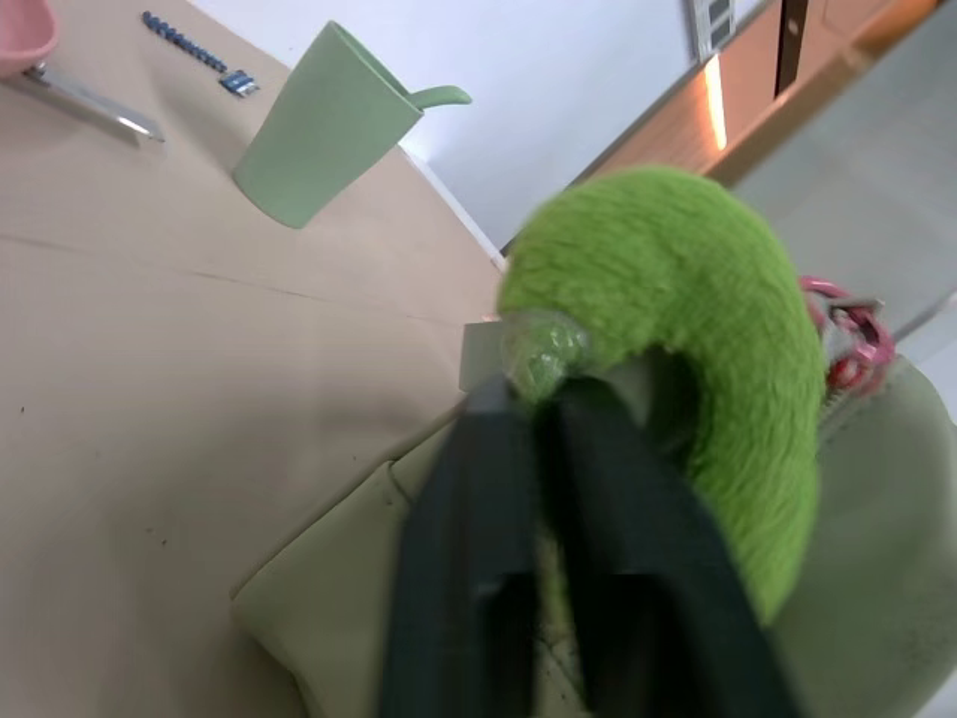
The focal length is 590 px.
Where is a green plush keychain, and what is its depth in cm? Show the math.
Position in the image: (643, 261)
Edge pixels: (539, 210), (815, 469)
Apparent size = sqrt((815 - 539)^2 + (469 - 210)^2) = 378 px
Physical size ≈ 6.1 cm
Depth = focal length * physical size / apparent size = 590 * 6.1 / 378 = 9.5 cm
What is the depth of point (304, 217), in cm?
37.0
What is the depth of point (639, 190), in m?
0.095
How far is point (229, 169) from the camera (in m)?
0.363
